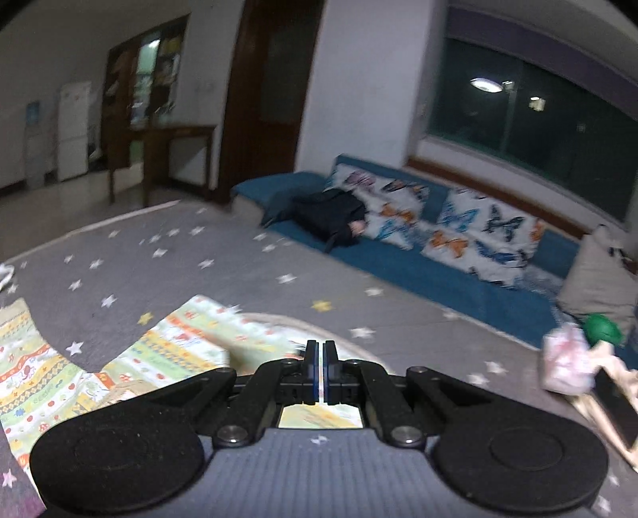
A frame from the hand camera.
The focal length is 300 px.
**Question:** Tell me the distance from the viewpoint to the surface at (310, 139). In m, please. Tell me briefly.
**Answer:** 2.04 m, roughly.

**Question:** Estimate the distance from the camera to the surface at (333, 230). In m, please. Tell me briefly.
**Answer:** 1.33 m, roughly.

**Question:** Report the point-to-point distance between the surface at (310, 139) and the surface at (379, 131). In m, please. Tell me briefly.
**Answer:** ~0.53 m

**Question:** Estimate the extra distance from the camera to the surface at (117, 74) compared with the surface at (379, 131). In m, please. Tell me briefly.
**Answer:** The surface at (117, 74) is farther by 1.02 m.

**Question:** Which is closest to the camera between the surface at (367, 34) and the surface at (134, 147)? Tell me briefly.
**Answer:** It's the surface at (367, 34).

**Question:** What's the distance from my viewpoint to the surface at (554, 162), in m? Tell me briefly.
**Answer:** Approximately 1.77 m.

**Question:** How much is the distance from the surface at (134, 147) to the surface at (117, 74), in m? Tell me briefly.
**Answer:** Roughly 1.27 m.

